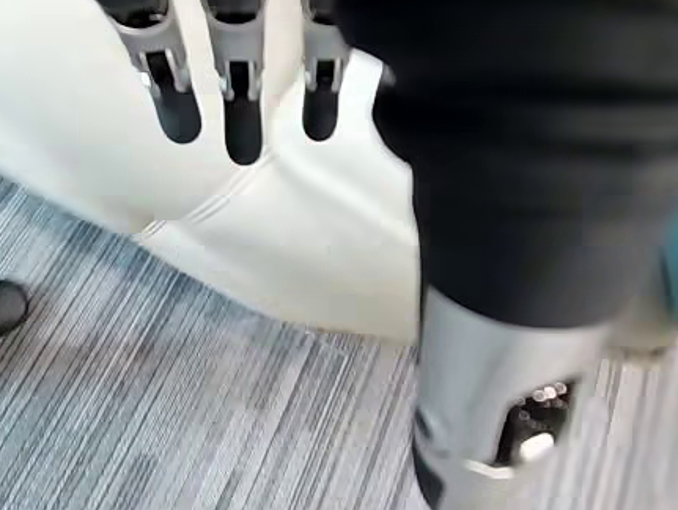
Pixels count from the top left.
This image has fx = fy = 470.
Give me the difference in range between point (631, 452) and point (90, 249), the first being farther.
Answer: 627 mm
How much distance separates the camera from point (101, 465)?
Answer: 549 mm
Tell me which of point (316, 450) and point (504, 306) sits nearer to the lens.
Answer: point (504, 306)
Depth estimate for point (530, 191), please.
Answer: 59 mm
